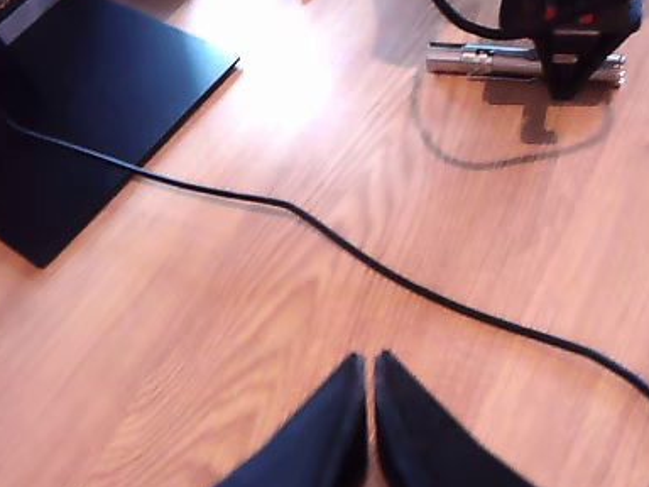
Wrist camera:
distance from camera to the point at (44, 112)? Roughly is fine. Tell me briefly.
It's 519 millimeters away.
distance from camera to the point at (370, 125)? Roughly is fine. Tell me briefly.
It's 446 millimeters away.
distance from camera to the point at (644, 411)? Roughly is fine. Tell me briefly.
It's 320 millimeters away.
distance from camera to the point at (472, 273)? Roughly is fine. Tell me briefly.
It's 376 millimeters away.
